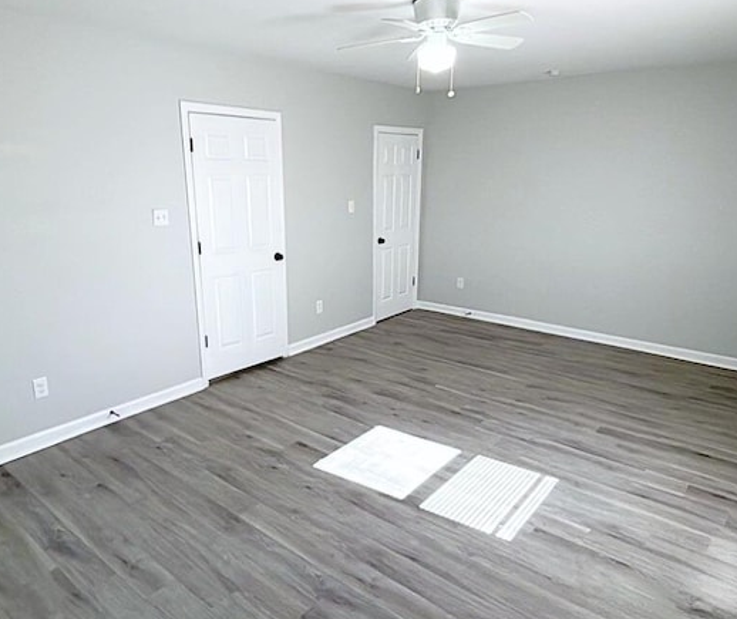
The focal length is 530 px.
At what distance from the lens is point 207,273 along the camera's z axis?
4.12m

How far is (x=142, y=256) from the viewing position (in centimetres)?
366

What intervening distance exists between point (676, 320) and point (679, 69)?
218 cm

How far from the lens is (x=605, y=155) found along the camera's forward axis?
5132 mm

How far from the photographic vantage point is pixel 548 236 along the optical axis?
5.62 m

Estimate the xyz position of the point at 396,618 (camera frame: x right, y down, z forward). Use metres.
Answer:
(0.11, 1.21, 2.11)

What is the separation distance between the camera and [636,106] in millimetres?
4880

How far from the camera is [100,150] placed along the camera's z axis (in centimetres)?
332

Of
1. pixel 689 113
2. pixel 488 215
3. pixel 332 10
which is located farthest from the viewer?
pixel 488 215

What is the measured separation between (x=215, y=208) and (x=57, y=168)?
3.86 ft

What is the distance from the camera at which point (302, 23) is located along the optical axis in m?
3.11

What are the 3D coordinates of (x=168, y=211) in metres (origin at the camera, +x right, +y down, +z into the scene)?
(-1.44, -0.71, 3.76)

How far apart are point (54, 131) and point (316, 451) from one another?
249cm

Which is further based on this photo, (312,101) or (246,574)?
(312,101)

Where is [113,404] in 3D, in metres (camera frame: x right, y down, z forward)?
(-1.79, 0.67, 3.66)

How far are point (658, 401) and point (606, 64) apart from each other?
9.12 ft

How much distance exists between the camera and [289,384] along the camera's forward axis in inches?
170

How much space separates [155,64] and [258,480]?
278cm

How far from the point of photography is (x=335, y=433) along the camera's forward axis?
3.55m

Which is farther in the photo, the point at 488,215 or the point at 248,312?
the point at 488,215

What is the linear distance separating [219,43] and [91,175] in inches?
49.7

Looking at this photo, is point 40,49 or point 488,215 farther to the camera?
point 488,215

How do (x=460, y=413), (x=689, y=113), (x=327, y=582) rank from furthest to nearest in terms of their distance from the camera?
(x=689, y=113) > (x=460, y=413) > (x=327, y=582)
